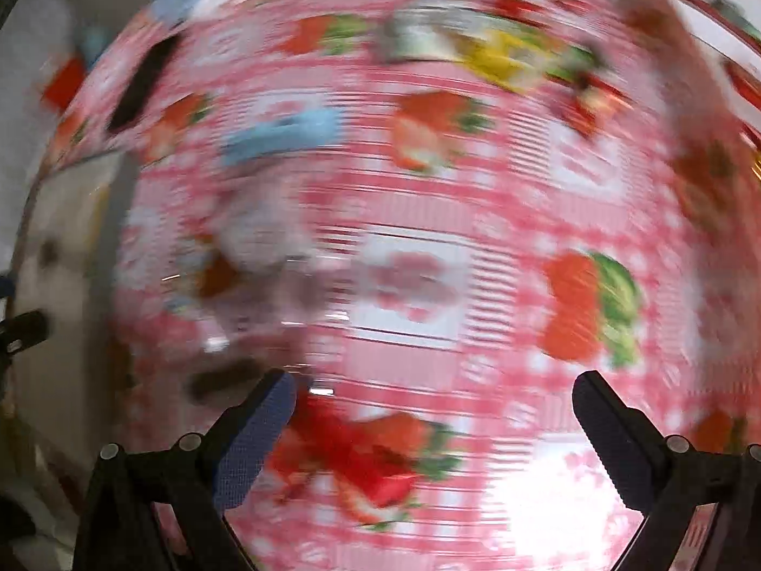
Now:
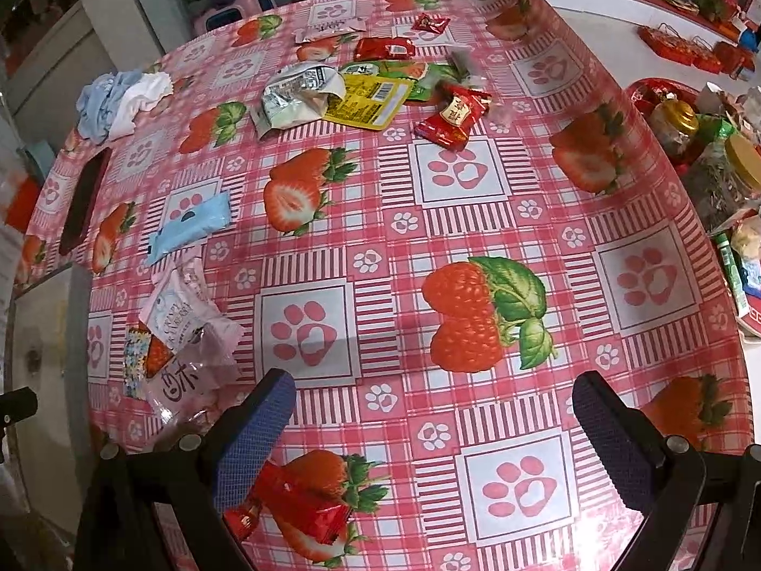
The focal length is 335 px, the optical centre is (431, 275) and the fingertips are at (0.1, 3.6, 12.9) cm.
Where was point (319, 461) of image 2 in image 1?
[400, 424]
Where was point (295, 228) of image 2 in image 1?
[418, 168]
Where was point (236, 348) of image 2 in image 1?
[330, 284]
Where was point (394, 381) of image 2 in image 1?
[495, 354]
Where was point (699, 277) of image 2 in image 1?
out of view
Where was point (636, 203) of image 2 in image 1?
[725, 246]
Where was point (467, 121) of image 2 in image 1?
[601, 114]
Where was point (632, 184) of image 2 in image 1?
[727, 227]
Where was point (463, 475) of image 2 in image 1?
[535, 458]
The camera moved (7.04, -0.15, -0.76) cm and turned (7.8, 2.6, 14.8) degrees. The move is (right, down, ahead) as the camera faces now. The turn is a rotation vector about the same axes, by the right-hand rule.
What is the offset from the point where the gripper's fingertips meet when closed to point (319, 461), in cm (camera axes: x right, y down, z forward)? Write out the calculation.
Same point in image 1: (400, 424)
Lens distortion: too large to triangulate
Depth ≈ 18.2 cm
Right of the camera ≈ -7.2 cm
Down from the camera ≈ 12.0 cm
Offset = (right, down, depth) - fingertips = (-7.2, 12.0, 18.2) - (0.1, 3.6, 12.9) = (-7.3, 8.4, 5.3) cm
Between the fingers? no
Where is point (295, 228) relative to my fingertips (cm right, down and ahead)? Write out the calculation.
Same point in image 1: (418, 168)
Lens distortion: too large to triangulate
Depth ≈ 24.4 cm
Right of the camera ≈ -10.6 cm
Down from the camera ≈ -3.6 cm
Offset = (right, down, depth) - fingertips = (-10.6, -3.6, 24.4) - (0.1, 3.6, 12.9) = (-10.7, -7.2, 11.5) cm
Between the fingers? no
